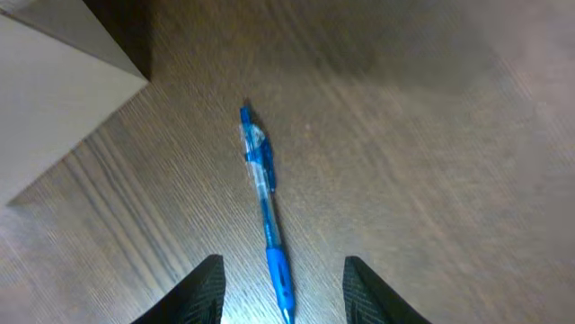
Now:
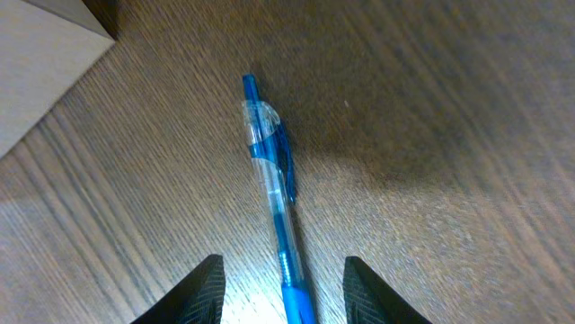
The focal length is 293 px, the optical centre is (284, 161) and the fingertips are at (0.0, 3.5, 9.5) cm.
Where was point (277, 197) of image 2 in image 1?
[262, 188]
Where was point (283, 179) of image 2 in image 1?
[266, 176]
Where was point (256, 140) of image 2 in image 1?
[249, 150]
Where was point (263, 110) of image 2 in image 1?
[253, 130]
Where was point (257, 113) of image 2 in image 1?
[249, 132]
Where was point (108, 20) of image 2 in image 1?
[144, 68]
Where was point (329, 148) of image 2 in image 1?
[296, 155]
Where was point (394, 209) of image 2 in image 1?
[340, 195]
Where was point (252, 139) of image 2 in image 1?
[246, 149]
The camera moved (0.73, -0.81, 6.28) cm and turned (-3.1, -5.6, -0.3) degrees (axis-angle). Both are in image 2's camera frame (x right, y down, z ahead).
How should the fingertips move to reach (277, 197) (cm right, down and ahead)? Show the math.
Same point in image 1: (262, 188)
Lens distortion: small
Corrected for the turn = (262, 188) rotated by (3.1, 5.6, 0.3) degrees = (291, 172)
Shift in y = 172 − 197 = -25 px
Pixels from centre = 172 − 161 = 11 px
Depth = (focal length × move down − pixels from centre × move ahead) ÷ shift = (293 × (-0.81) − 11 × 6.28) ÷ (-25) = (-237.33 − 69.08) ÷ (-25) = -306.41 ÷ (-25) = 12.3 cm
Right of the camera = (x − centre x) × depth ÷ focal length = (277 − 284) × 12.3 ÷ 293 = -0.3 cm
Down from the camera = (y − centre y) × depth ÷ focal length = (197 − 161) × 12.3 ÷ 293 = 1.5 cm
From the fingertips = (right, down, depth) − fingertips = (-0.3, 1.5, 12.3) − (0.0, 3.5, 9.5) = (-0.3, -2.0, 2.8) cm
If I closed now, would that point be between the fingertips? no
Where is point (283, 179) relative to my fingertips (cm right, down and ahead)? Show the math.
Same point in image 1: (266, 176)
Lens distortion: small
Corrected for the turn = (266, 176) rotated by (3.1, 5.6, 0.3) degrees = (295, 160)
Shift in y = 160 − 179 = -19 px
Pixels from centre = 160 − 161 = -1 px
Depth = (focal length × move down − pixels from centre × move ahead) ÷ shift = (293 × (-0.81) − (-1) × 6.28) ÷ (-19) = (-237.33 − (-6.28)) ÷ (-19) = -231.05 ÷ (-19) = 12.2 cm
Right of the camera = (x − centre x) × depth ÷ focal length = (283 − 284) × 12.2 ÷ 293 = 0.0 cm
Down from the camera = (y − centre y) × depth ÷ focal length = (179 − 161) × 12.2 ÷ 293 = 0.7 cm
From the fingertips = (right, down, depth) − fingertips = (0.0, 0.7, 12.2) − (0.0, 3.5, 9.5) = (0.0, -2.8, 2.7) cm
If I closed now, would that point be between the fingertips? no
